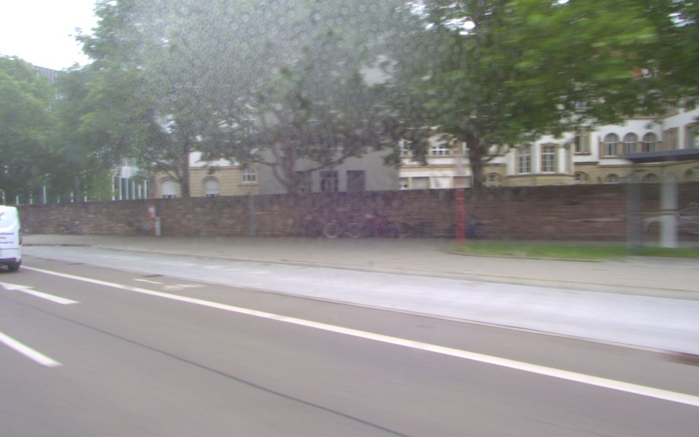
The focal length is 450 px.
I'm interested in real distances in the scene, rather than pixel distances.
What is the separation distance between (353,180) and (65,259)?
20343 millimetres

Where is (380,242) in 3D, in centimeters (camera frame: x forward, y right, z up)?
(1926, 132, -98)

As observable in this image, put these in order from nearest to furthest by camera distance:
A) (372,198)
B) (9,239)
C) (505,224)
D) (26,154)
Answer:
(9,239), (505,224), (372,198), (26,154)

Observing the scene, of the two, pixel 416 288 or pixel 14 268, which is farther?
pixel 14 268

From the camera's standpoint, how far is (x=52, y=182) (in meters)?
47.7

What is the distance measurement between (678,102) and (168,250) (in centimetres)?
2034

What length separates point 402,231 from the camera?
69.3 ft

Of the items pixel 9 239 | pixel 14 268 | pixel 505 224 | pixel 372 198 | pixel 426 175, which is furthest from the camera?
pixel 426 175

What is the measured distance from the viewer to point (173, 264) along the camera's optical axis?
50.1ft

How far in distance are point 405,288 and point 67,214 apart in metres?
32.3

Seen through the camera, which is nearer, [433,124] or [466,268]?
[466,268]

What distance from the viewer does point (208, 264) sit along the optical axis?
14.9 meters

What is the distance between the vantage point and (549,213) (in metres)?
19.1

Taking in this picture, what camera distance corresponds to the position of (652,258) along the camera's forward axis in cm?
1185

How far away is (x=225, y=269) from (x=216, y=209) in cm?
1319

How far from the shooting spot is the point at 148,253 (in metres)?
19.3

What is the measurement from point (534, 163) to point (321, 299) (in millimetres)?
41671

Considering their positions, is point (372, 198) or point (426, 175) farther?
point (426, 175)

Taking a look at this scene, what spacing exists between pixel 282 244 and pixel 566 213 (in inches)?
475

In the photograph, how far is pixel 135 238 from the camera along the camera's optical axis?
83.9 ft

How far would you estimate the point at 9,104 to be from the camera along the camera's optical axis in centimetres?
3782

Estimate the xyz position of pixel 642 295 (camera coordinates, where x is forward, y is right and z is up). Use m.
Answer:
(8.05, 5.27, -1.33)

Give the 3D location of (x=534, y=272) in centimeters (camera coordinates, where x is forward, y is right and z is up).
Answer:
(1010, 415, -117)
